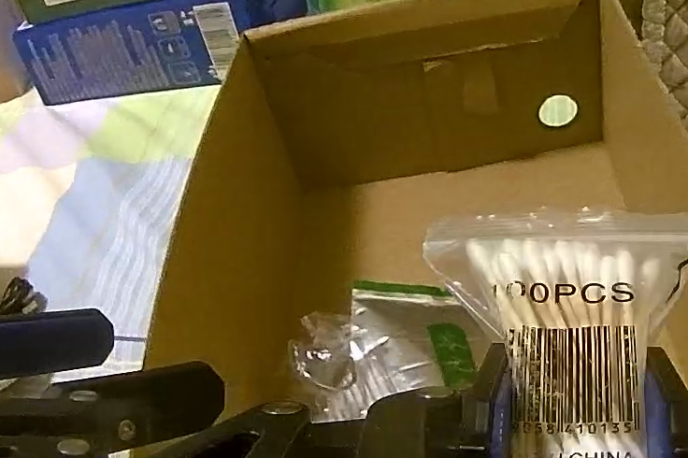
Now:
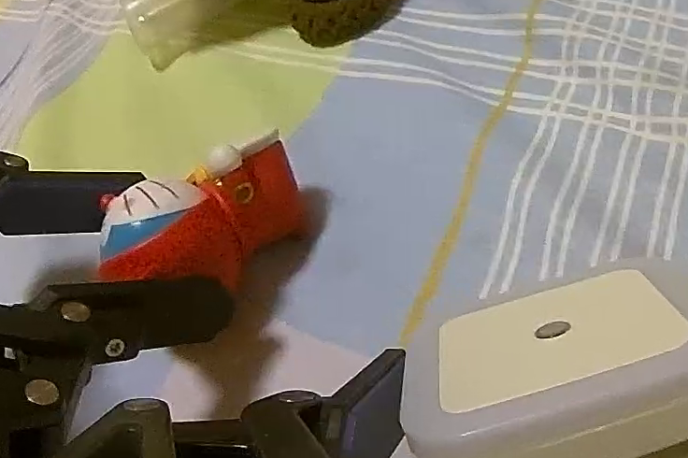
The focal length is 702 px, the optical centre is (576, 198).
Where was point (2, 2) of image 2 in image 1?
out of view
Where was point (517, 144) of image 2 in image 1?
out of view
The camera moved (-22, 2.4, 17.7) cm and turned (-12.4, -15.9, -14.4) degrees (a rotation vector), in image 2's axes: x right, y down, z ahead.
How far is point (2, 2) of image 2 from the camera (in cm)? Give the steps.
Match in image 1: out of view, so can't triangulate
Depth by eye ≈ 32.5 cm
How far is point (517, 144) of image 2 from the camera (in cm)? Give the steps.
Match in image 1: out of view, so can't triangulate
Depth by eye ≈ 22.3 cm
